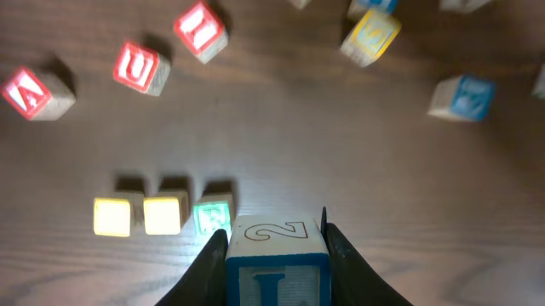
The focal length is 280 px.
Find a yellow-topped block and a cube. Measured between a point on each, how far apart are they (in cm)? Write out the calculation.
Yellow-topped block: at (112, 208), depth ≈ 22.7 cm
Cube: at (277, 262), depth ≈ 7.2 cm
Difference in the image plane ≈ 13.3 cm
Depth difference = 22.7 - 7.2 = 15.5 cm
Straight-line distance = sqrt(difference in the image plane^2 + depth difference^2) = sqrt(13.3^2 + 15.5^2) = 20.4 cm
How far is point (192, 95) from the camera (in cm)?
24.8
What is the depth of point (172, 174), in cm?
25.5
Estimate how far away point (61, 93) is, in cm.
22.8
